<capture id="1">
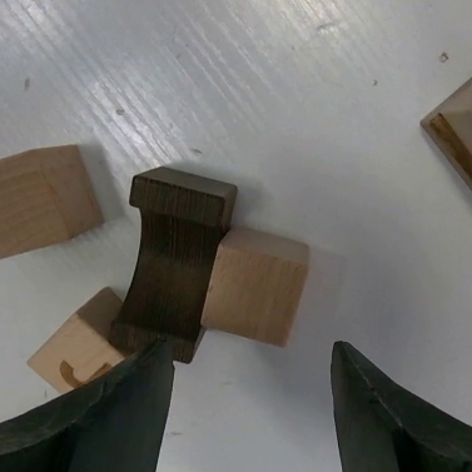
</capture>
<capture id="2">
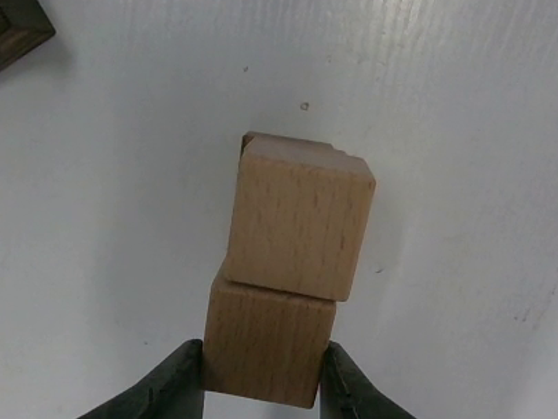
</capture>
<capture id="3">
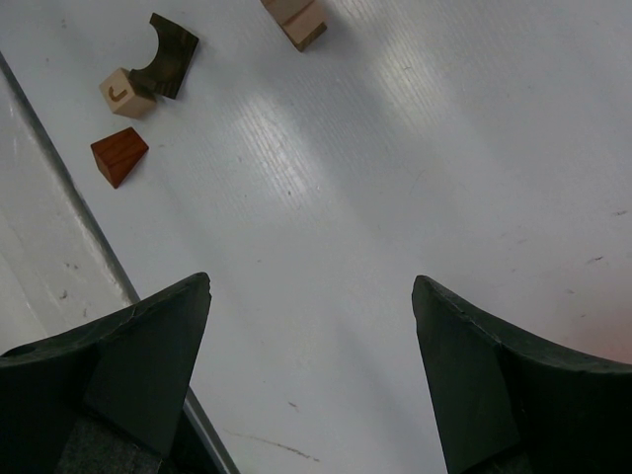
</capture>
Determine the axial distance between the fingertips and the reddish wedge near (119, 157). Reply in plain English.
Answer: Looking down the gripper's axis, the fingertips are behind the reddish wedge near (119, 157) by 20.3 centimeters.
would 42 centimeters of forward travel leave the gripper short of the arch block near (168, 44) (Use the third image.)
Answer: No.
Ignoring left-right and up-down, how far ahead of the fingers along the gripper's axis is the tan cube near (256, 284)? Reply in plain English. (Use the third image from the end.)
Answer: Moving straight along its axis, the tool tip reaches the level of the tan cube near (256, 284) after 2.2 centimeters.
